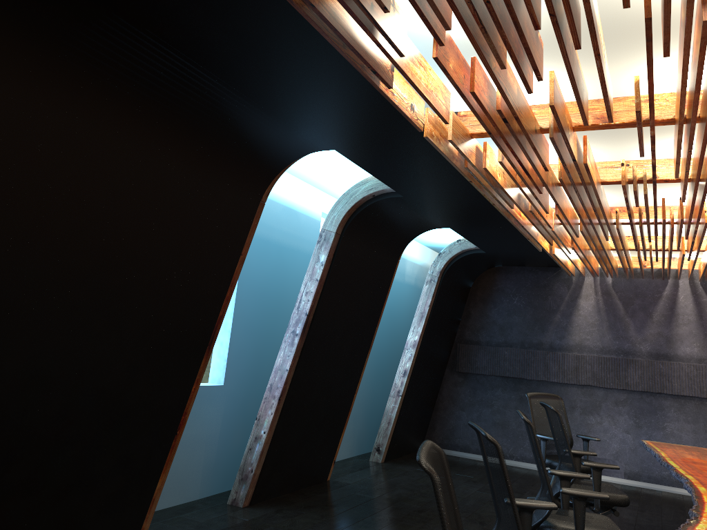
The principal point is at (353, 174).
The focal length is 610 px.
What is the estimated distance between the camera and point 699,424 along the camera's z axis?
27.6 ft

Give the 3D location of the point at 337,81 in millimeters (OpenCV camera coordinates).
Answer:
(-94, -541, 3514)

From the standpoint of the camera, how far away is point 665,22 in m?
2.39

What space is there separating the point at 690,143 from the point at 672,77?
2.64 ft

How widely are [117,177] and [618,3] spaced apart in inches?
122

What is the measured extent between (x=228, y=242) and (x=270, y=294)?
2556 mm

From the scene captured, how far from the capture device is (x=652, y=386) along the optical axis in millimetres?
8771

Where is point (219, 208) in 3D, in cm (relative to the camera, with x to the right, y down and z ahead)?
(-100, 25, 453)

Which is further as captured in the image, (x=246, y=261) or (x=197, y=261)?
(x=246, y=261)

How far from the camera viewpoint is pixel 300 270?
7.74 meters

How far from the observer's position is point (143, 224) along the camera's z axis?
3.95 m

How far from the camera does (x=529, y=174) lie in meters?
4.50

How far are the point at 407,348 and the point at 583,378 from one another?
2773 mm

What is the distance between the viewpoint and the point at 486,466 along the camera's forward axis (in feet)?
11.3

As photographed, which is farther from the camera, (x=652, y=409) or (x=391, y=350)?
(x=391, y=350)

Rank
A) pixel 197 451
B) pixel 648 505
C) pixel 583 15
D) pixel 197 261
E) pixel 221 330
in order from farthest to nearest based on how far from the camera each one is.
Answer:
pixel 648 505, pixel 221 330, pixel 197 451, pixel 197 261, pixel 583 15

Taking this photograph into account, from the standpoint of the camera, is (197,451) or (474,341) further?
(474,341)

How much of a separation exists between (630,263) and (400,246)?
339 cm

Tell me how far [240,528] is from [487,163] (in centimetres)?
369

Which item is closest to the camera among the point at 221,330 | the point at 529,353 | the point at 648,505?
the point at 221,330

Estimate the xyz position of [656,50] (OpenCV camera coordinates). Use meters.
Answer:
(1.94, -0.80, 3.88)

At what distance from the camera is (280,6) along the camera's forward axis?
279cm

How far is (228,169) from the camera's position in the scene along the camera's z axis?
14.7 ft
